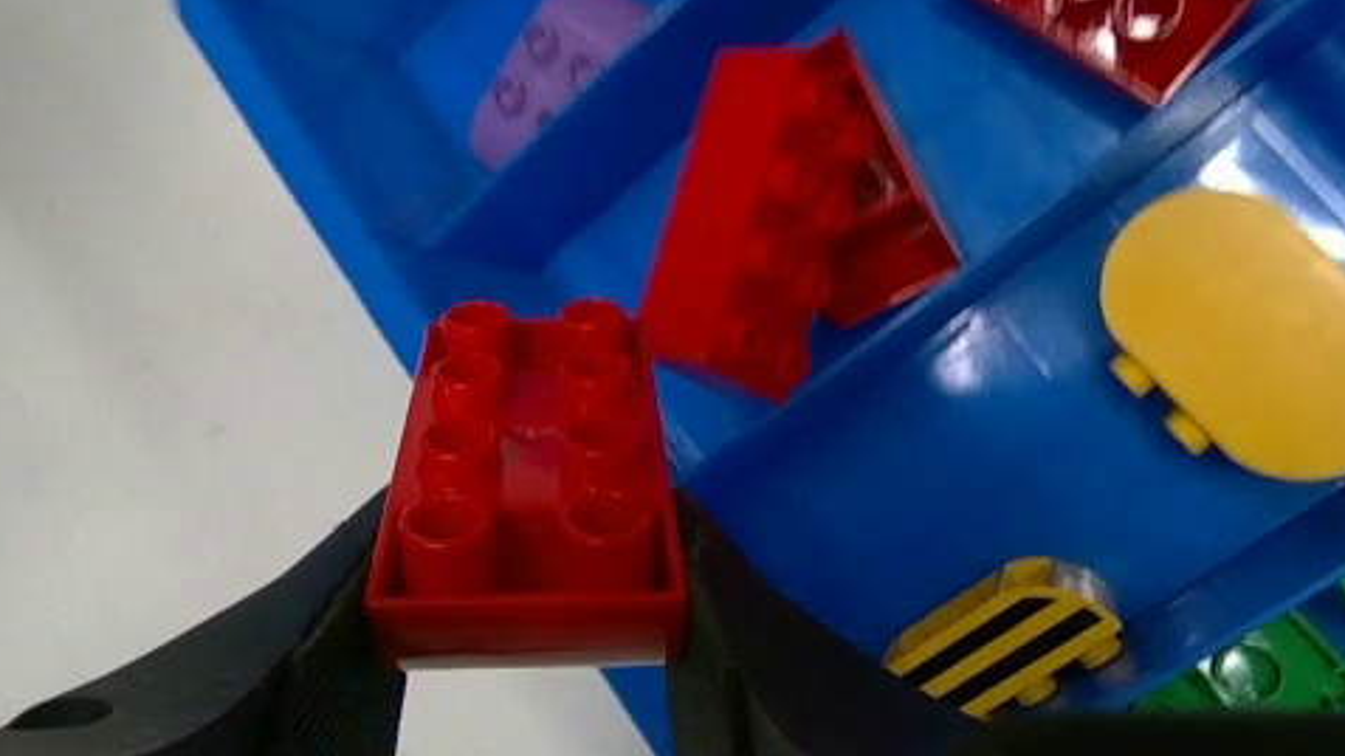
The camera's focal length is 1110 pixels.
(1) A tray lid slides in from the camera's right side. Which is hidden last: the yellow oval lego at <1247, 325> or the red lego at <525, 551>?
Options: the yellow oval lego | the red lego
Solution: the red lego
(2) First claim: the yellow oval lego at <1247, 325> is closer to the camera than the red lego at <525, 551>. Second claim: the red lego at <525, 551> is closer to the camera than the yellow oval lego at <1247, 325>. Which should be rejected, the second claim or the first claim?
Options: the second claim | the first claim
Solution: the first claim
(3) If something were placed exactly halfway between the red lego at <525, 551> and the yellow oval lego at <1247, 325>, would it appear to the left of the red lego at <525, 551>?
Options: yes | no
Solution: no
